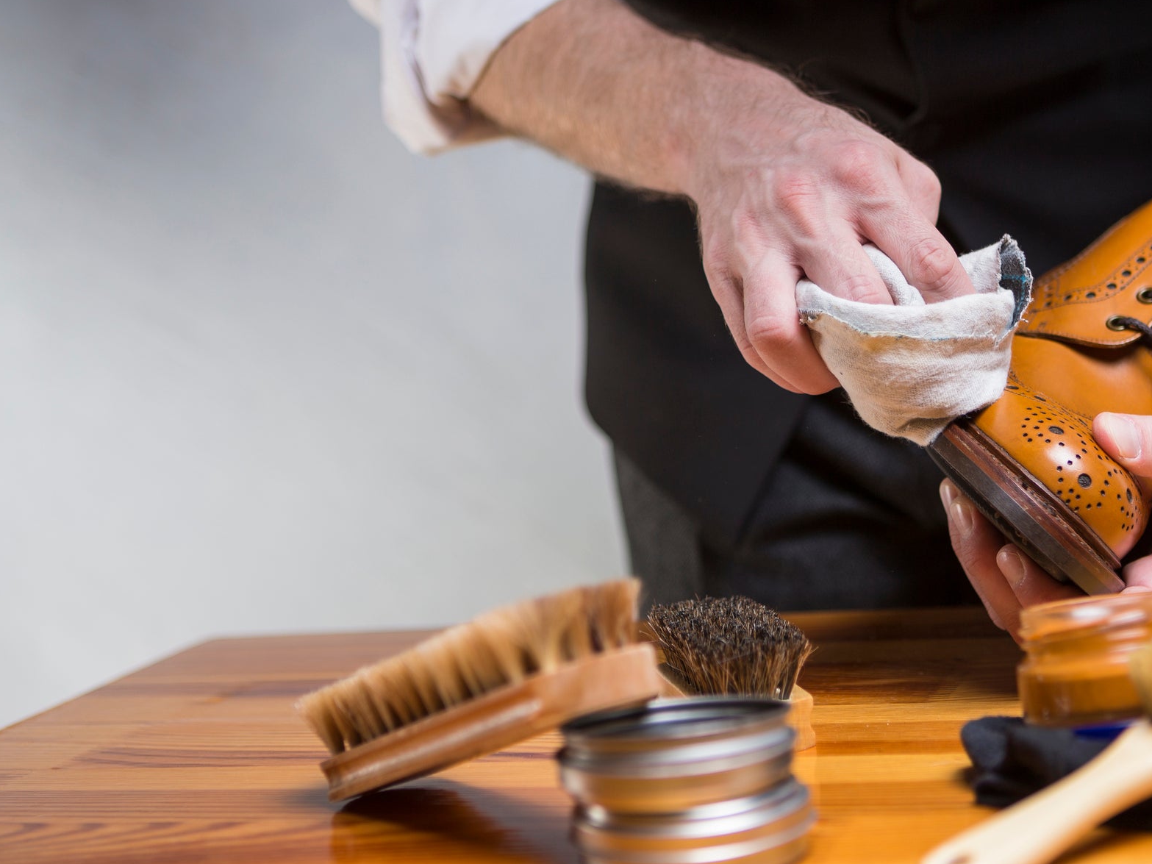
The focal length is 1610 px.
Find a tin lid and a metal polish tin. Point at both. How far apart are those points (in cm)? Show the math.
Tin lid: pixel (696, 823), depth ≈ 54.0 cm
Metal polish tin: pixel (687, 794), depth ≈ 53.4 cm
Difference across the image ≈ 1.2 cm
Depth difference = 54.0 − 53.4 = 0.6 cm
Distance = √(difference across the image² + depth difference²) = √(1.2² + 0.6²) = 1.3 cm
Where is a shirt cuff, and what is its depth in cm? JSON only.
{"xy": [464, 19], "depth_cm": 99.3}
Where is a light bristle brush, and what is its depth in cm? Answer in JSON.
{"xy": [1139, 766], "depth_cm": 55.2}
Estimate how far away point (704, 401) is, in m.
1.051
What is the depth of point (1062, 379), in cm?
79.8
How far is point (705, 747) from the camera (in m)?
0.535
